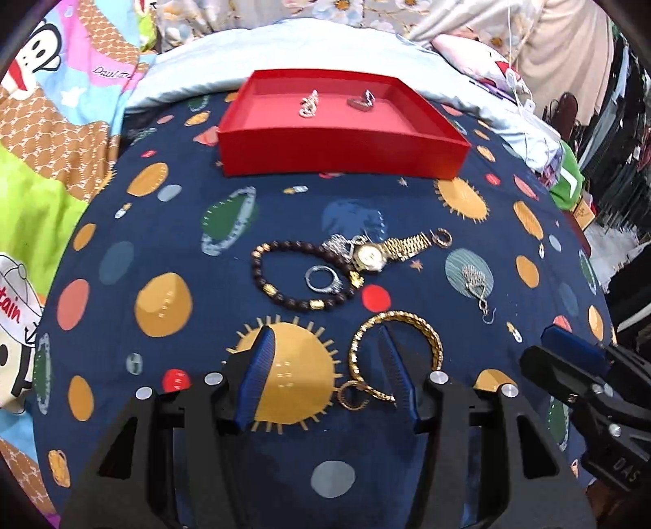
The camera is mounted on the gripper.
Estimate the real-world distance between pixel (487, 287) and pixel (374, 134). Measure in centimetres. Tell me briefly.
A straight line from pixel (487, 287) to pixel (374, 134) would be 15.9 centimetres long.
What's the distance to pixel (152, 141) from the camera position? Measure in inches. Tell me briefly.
Looking through the camera, pixel (152, 141) is about 10.2 inches away.
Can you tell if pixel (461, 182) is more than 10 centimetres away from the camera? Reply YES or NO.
YES.
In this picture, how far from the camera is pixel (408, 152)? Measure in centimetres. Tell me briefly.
The estimated depth of pixel (408, 152) from the camera is 20.8 centimetres.
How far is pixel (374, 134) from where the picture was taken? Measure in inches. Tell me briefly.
Along the camera's viewing axis, pixel (374, 134) is 7.5 inches out.
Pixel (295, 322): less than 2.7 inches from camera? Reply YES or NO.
NO.
